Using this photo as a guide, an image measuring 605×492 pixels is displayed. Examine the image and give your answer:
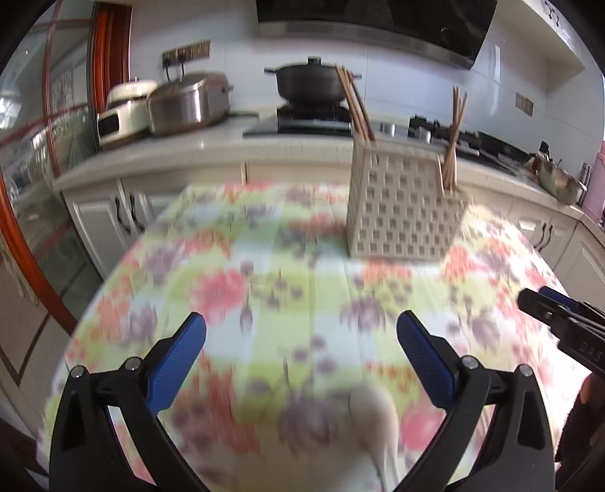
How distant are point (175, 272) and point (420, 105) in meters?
1.100

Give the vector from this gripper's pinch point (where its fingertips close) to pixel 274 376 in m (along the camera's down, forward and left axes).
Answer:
(0.072, 0.045, 0.023)

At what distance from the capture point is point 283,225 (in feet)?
1.169

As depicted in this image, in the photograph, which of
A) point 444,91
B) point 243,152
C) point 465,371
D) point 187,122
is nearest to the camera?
point 465,371

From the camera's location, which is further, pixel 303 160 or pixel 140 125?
pixel 140 125

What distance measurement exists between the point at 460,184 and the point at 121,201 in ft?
2.938

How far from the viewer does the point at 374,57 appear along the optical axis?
0.692 m

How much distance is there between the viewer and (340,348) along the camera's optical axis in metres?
0.198

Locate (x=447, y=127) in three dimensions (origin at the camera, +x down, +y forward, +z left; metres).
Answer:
(-0.402, 0.587, -0.483)

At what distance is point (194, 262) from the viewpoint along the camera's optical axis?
28.6cm

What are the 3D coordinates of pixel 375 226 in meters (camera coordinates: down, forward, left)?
(-0.026, 0.259, -0.084)

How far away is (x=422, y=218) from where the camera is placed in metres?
0.245

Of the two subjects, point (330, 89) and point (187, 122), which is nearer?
point (330, 89)

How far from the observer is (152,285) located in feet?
0.815

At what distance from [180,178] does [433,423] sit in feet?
2.006

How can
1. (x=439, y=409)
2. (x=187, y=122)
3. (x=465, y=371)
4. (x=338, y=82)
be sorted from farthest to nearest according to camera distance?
1. (x=187, y=122)
2. (x=338, y=82)
3. (x=439, y=409)
4. (x=465, y=371)

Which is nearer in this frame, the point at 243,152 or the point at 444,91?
the point at 243,152

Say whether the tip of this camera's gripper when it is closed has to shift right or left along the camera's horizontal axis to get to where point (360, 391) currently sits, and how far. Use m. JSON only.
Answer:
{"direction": "right", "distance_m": 0.049}

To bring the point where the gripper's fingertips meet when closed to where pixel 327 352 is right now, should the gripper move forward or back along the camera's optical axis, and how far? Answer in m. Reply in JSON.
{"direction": "forward", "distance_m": 0.064}

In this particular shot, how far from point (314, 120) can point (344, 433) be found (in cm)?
66.8

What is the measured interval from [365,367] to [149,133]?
97.2 centimetres

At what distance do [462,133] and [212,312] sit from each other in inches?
33.18

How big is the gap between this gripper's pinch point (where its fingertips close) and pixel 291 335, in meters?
0.091

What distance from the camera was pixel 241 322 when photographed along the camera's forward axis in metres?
0.218

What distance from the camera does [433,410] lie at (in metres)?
0.140

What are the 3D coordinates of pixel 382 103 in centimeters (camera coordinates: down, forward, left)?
(-62.6, 82.1, -34.9)

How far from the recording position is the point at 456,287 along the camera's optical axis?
254 millimetres
